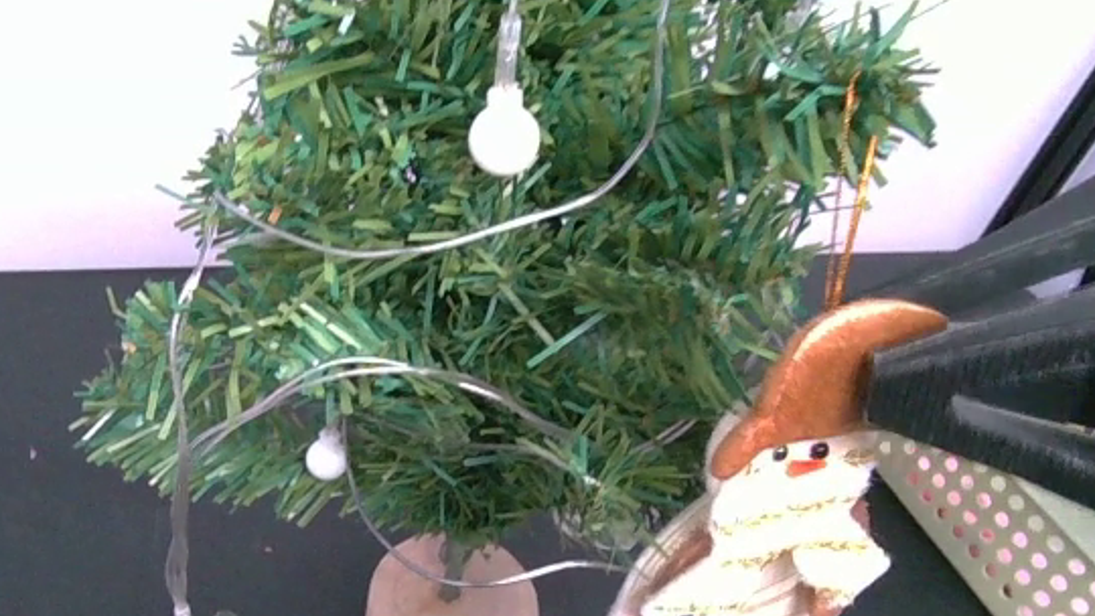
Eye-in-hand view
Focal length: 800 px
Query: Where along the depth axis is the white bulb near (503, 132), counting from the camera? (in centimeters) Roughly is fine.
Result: It's about 17 cm away.
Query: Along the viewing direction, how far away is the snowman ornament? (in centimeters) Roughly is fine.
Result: Estimated at 18 cm.
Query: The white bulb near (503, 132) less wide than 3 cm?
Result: yes
